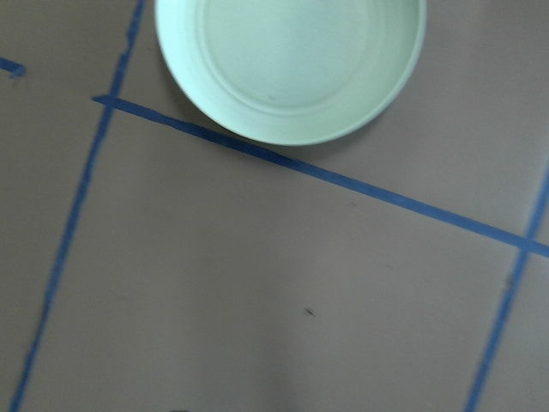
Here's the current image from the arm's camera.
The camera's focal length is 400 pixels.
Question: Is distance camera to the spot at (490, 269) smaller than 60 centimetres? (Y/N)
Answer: Y

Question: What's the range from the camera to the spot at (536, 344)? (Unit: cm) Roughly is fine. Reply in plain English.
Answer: The spot at (536, 344) sits about 36 centimetres away.

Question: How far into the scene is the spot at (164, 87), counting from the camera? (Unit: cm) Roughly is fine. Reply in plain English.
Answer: Close to 37 centimetres.

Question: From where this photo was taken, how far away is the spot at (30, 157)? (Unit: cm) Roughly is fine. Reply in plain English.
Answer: About 38 centimetres.

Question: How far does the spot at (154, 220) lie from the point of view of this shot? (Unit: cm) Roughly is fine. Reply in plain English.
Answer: It's about 37 centimetres away.

